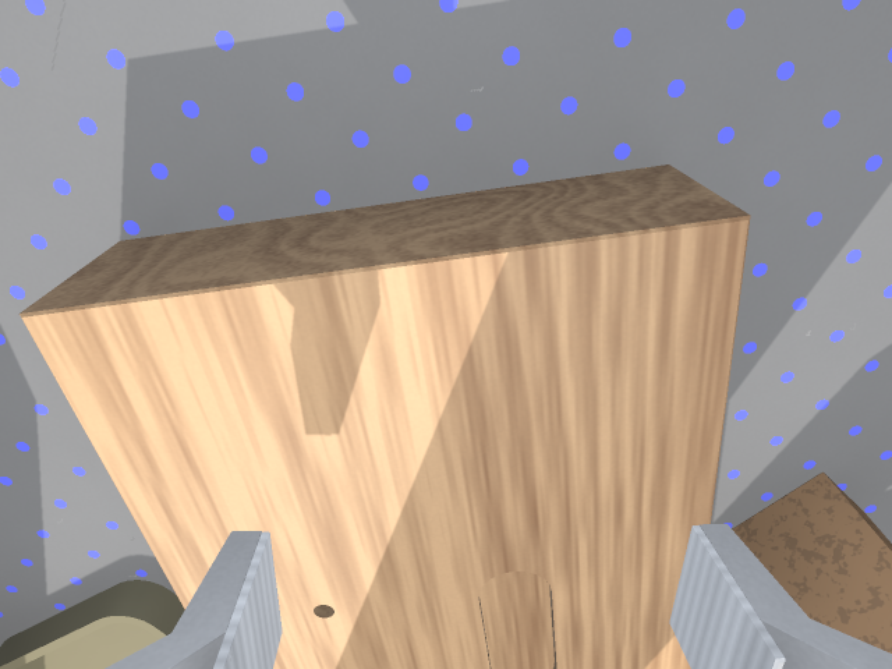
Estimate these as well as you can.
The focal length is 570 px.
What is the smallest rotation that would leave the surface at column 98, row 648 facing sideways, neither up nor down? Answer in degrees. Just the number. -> 90
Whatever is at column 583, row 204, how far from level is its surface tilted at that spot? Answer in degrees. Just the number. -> 90
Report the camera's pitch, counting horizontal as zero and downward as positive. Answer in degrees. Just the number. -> 61
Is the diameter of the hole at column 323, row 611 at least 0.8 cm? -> No
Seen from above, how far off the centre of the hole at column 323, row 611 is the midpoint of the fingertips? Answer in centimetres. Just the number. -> 4.8
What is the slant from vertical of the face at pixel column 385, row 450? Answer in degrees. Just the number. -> 90
